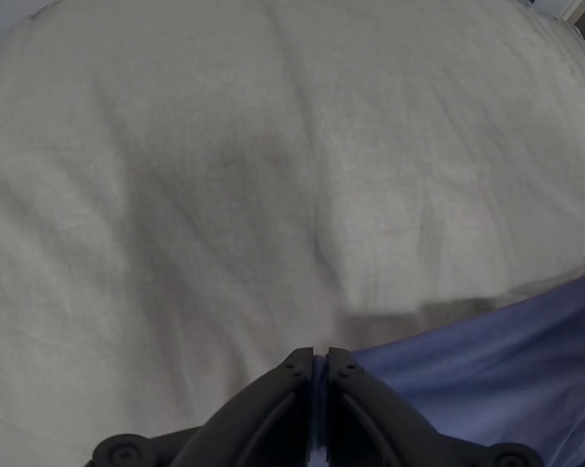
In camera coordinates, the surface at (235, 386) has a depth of 13.0 cm.
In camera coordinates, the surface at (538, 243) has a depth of 15.8 cm.
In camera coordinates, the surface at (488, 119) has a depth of 19.3 cm.
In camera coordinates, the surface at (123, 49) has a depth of 21.2 cm.
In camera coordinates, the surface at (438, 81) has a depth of 20.3 cm.
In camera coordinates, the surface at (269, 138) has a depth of 17.4 cm.
